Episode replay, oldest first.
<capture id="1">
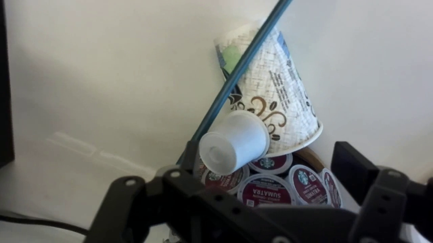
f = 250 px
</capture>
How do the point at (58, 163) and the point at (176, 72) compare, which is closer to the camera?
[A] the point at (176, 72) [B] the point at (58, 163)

A

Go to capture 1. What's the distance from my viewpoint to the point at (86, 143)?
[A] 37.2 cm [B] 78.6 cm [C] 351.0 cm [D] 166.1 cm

A

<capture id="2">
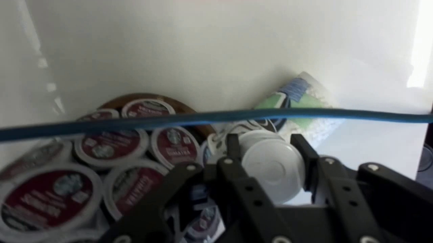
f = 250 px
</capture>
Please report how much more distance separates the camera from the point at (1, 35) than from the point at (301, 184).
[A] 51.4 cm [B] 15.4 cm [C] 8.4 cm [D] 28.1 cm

B

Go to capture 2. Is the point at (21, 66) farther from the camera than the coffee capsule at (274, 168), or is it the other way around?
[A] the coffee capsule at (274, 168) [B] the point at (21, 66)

B

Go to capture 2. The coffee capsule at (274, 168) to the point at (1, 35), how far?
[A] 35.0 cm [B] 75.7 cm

A

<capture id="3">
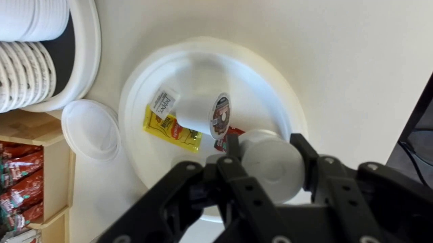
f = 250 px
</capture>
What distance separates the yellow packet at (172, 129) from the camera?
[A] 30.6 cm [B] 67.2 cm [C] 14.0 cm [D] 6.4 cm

A

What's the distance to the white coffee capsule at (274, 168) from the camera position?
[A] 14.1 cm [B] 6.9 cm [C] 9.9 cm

A

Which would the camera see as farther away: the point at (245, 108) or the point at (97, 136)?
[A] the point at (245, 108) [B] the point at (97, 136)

B

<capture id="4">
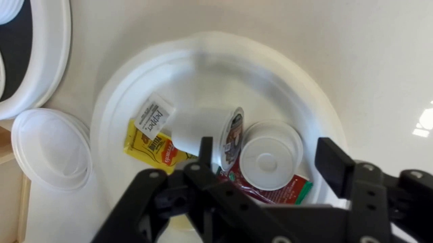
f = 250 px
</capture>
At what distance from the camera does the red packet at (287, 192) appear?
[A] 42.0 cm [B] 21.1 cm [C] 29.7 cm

B

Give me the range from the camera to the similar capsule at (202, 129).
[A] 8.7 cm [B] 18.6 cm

B

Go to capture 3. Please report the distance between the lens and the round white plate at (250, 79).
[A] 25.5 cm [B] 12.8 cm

A

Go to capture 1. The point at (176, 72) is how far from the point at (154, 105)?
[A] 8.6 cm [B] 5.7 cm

B

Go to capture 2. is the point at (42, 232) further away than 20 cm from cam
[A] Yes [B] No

B

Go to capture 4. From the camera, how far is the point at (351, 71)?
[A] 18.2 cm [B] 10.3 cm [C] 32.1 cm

A

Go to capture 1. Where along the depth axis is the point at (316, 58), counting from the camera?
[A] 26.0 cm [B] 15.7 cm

A

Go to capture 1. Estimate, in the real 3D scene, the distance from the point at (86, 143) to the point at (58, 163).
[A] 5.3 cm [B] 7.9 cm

B

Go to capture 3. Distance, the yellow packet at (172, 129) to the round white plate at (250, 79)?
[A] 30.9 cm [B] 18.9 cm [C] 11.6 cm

C

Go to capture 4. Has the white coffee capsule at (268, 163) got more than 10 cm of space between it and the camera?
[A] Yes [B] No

A

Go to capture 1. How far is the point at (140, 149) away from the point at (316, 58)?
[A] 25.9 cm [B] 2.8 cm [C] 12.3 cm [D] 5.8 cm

A

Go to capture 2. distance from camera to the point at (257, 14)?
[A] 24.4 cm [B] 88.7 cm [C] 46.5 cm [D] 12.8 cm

A

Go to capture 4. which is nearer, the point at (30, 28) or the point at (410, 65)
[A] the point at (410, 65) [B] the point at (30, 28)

A

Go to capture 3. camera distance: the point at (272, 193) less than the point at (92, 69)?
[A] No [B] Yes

B

